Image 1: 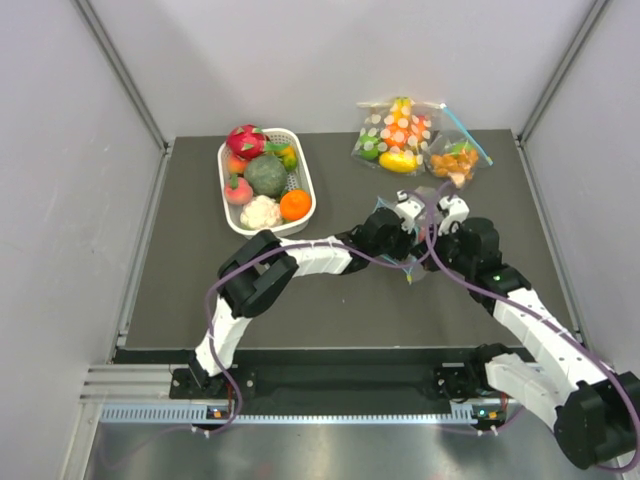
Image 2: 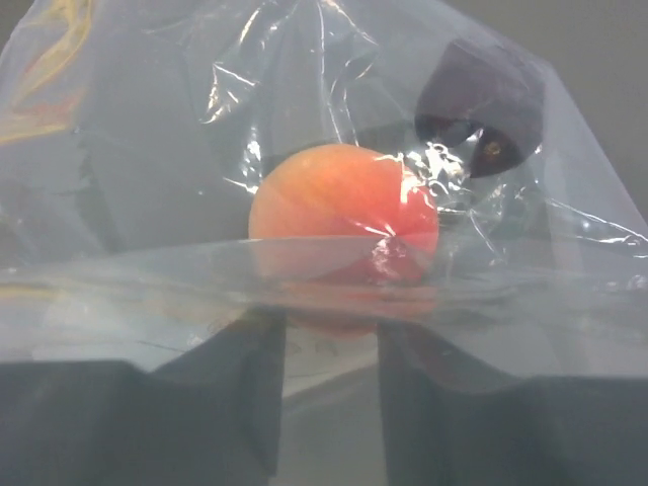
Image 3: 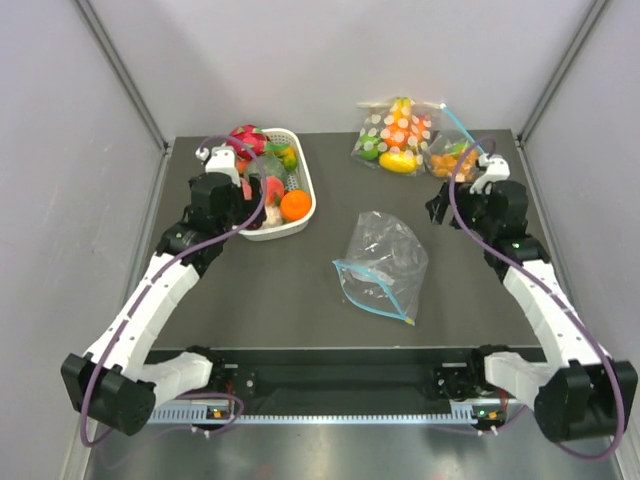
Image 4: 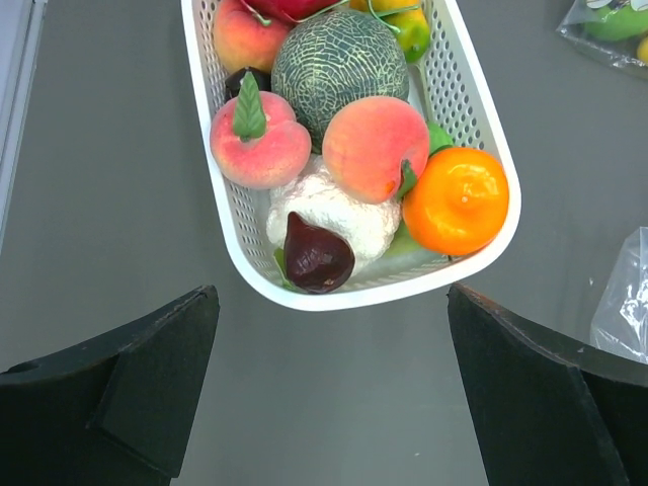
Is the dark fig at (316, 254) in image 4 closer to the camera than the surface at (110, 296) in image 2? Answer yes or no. No.
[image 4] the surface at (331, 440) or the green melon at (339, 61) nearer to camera The green melon at (339, 61).
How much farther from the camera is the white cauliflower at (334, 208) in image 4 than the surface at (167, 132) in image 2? 4.4 inches.
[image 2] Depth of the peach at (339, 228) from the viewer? 5.0 inches.
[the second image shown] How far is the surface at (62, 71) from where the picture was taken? 7.8 inches.
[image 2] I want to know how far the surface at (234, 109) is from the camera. 8.1 inches.
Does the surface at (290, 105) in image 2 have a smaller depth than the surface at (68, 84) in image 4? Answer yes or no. Yes.
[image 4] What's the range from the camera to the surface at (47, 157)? 15.9 inches.
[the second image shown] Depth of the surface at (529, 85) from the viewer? 8.9 inches.
